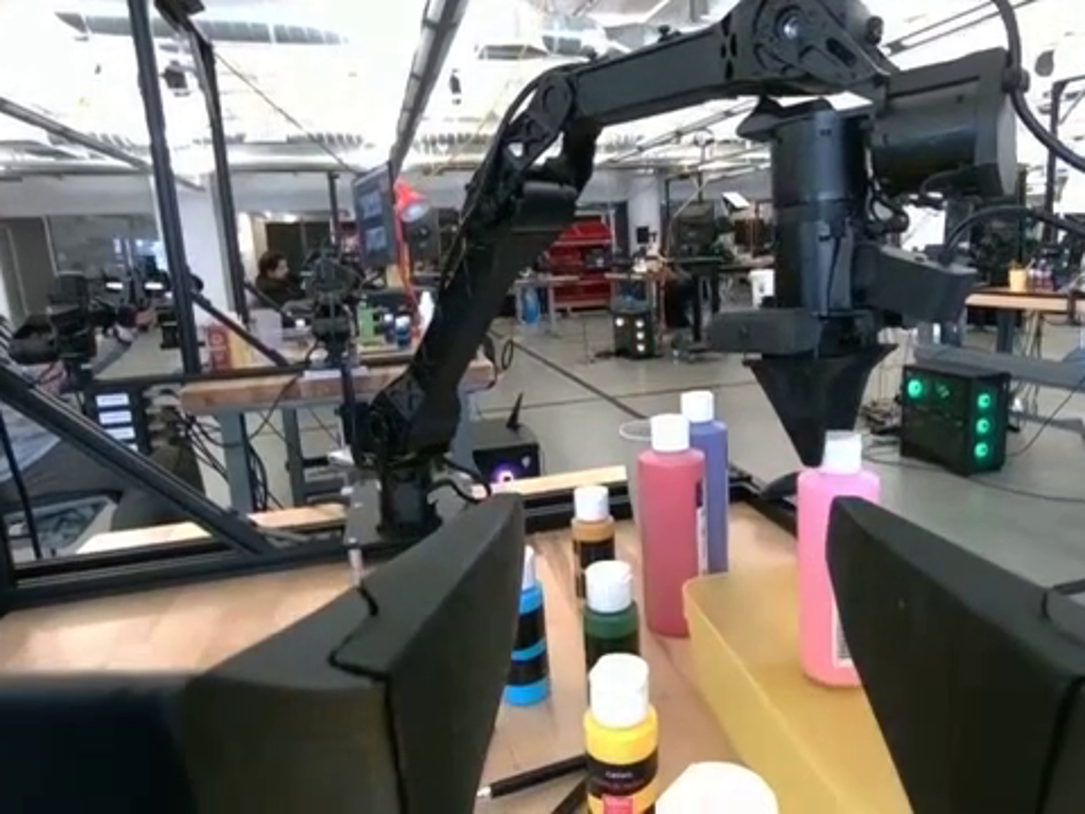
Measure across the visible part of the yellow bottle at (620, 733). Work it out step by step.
Actual size ≈ 3.2 cm
Endpoints: (586, 733), (656, 733)
Apparent size = 656 - 586 = 70 px
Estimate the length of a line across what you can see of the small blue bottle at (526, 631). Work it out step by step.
Actual size ≈ 9.9 cm
Endpoints: (526, 548), (526, 704)
Apparent size = 704 - 548 = 156 px
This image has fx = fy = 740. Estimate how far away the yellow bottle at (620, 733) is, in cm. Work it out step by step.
Distance = focal length · actual size / apparent size = 740 · 3.2 / 70 = 33.8 cm
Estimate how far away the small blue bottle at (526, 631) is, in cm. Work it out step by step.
Distance = focal length · actual size / apparent size = 740 · 9.9 / 156 = 47.0 cm
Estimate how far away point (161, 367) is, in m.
2.061
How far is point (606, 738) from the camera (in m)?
0.327
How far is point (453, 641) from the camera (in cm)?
7.4
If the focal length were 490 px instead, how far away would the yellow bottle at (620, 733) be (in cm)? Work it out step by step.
Distance = focal length · actual size / apparent size = 490 · 3.2 / 70 = 22.4 cm
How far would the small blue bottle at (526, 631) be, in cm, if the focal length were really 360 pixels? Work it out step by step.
Distance = focal length · actual size / apparent size = 360 · 9.9 / 156 = 22.8 cm
